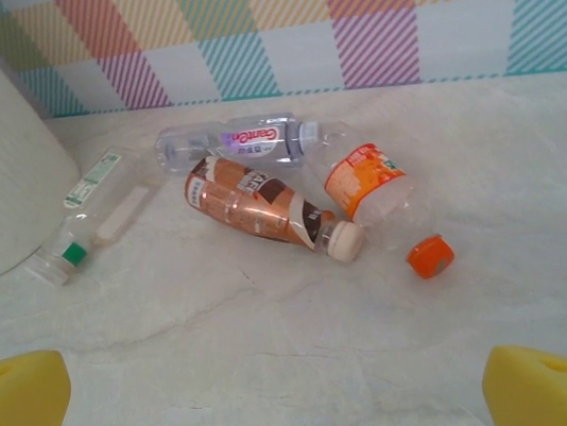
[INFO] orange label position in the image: (x=363, y=185)
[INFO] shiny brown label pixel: (x=252, y=211)
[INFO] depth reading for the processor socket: Not visible
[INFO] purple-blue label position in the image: (x=241, y=142)
